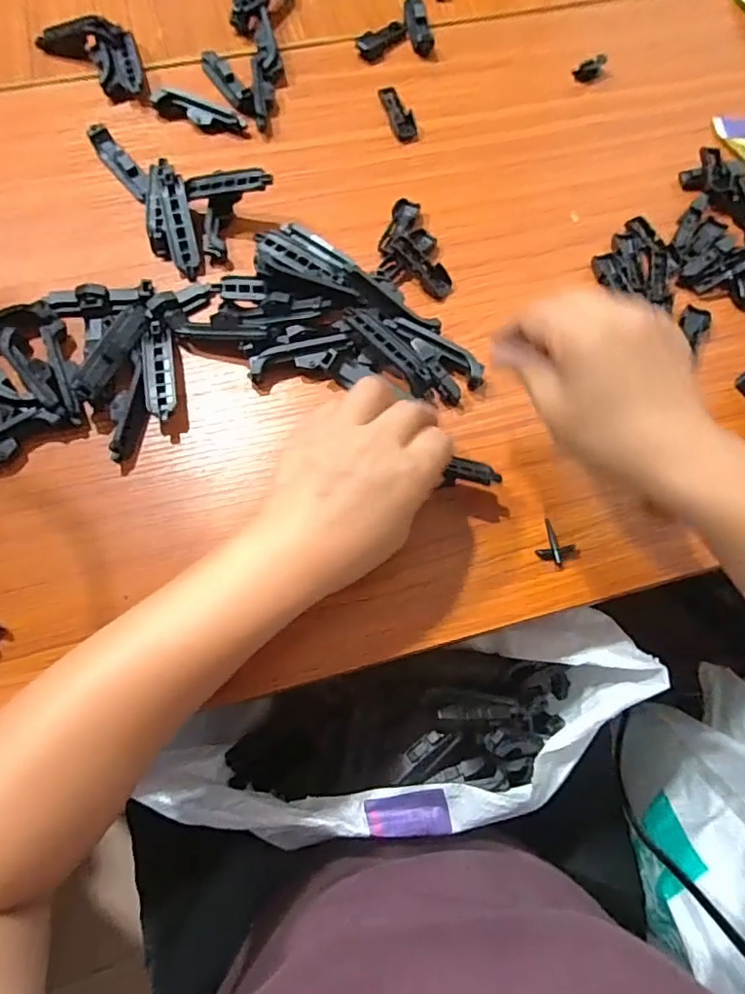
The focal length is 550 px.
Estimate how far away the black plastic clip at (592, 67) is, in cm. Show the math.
Edges: (573, 78), (607, 59)
Actual size ≈ 3.3 cm
Apparent size = √((607 − 573)² + (78 − 59)²) = 39 px
Distance = focal length × actual size ÷ apparent size = 550 × 3.3 ÷ 39 = 46.5 cm
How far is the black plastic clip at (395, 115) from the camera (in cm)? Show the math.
Edges: (388, 87), (410, 143)
Actual size ≈ 4.8 cm
Apparent size = √((410 − 388)² + (143 − 87)²) = 60 px
Distance = focal length × actual size ÷ apparent size = 550 × 4.8 ÷ 60 = 44.0 cm
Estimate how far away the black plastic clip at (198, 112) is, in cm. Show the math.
Edges: (149, 98), (248, 132)
Actual size ≈ 8.0 cm
Apparent size = √((248 − 149)² + (132 − 98)²) = 105 px
Distance = focal length × actual size ÷ apparent size = 550 × 8.0 ÷ 105 = 41.9 cm
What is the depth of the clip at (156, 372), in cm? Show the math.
Edges: (155, 321), (163, 422)
Actual size ≈ 6.6 cm
Apparent size = √((163 − 155)² + (422 − 321)²) = 101 px
Distance = focal length × actual size ÷ apparent size = 550 × 6.6 ÷ 101 = 35.9 cm
